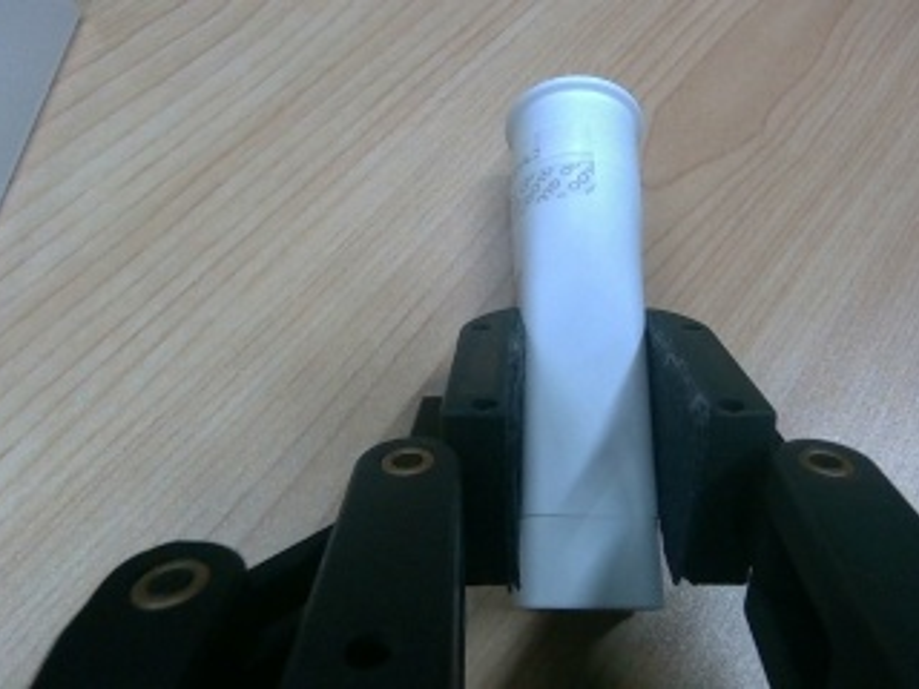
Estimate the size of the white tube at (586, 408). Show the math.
True size ≈ 7.9 cm
Opposite edges: (580, 78), (590, 606)
Apparent size = sqrt((590 - 580)^2 + (606 - 78)^2) = 528 px
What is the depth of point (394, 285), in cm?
12.3
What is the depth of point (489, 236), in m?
0.128
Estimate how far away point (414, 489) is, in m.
0.067
